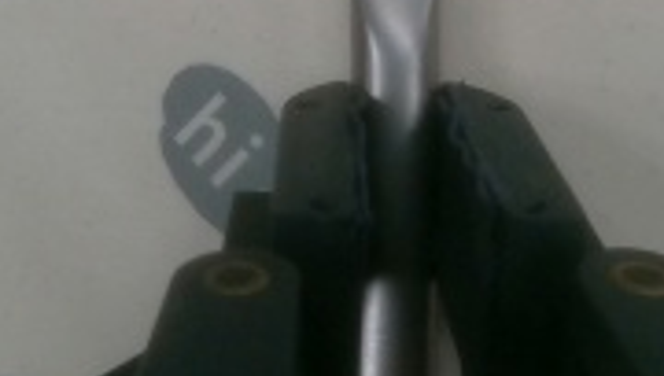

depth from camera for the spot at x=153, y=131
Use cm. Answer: About 12.4 cm.
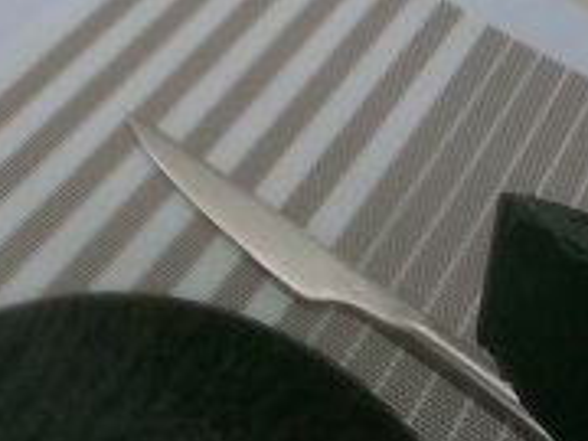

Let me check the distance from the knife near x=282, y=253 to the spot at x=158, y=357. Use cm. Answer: 6.6 cm
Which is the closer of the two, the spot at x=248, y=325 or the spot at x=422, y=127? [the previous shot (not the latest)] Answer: The spot at x=248, y=325 is nearer.
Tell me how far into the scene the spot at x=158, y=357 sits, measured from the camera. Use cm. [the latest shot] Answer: I'd say 21.4 cm.
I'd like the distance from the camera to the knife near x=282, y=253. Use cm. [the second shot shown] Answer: 26.0 cm from the camera.
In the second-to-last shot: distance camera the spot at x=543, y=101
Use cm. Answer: It's about 10.9 cm away.
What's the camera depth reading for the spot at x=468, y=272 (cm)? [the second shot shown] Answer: Approximately 27.3 cm.
